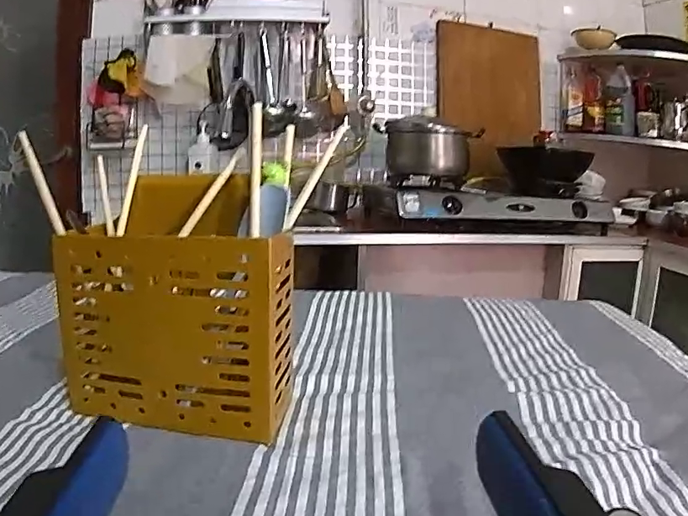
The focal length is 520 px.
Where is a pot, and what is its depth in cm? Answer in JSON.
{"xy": [425, 146], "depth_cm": 134.1}
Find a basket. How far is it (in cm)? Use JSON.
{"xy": [173, 332], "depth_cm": 31.0}
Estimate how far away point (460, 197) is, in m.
1.266
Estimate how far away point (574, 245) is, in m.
1.259
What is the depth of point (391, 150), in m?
1.416
